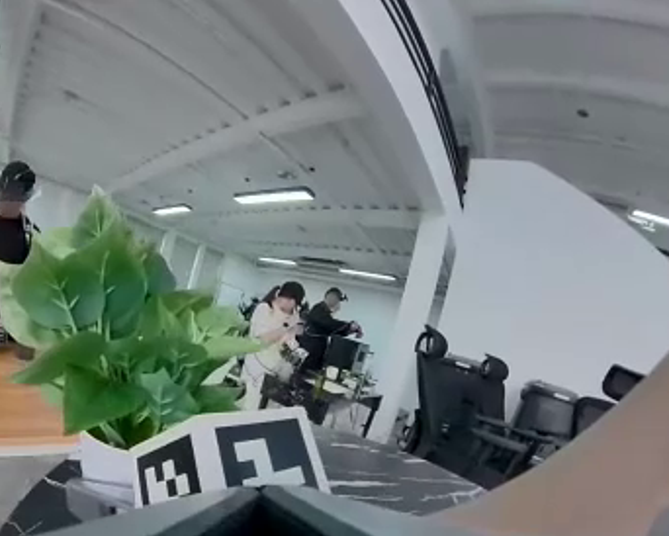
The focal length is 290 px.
pixel column 347, row 132 depth estimate - 2.6m
depth to pixel column 499, row 126 - 5.5m
pixel column 513, row 276 range from camera - 3.5m
pixel column 292, row 343 depth - 2.2m
pixel column 120, row 315 vs pixel column 225, row 89 closest - Pixel column 120, row 315
